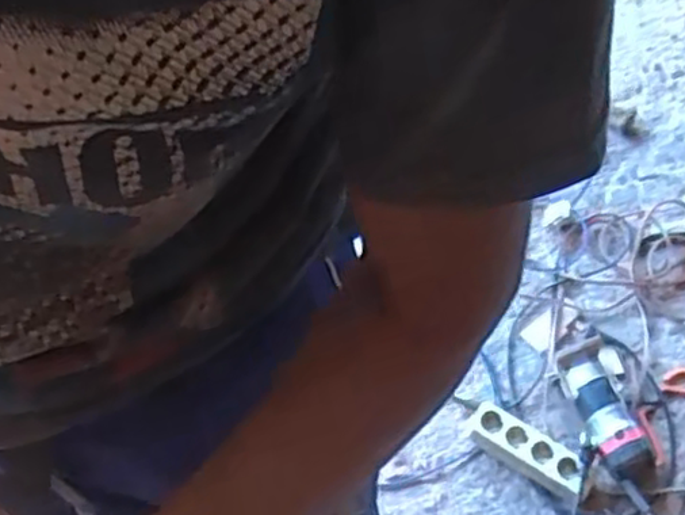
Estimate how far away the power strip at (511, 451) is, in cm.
131.6
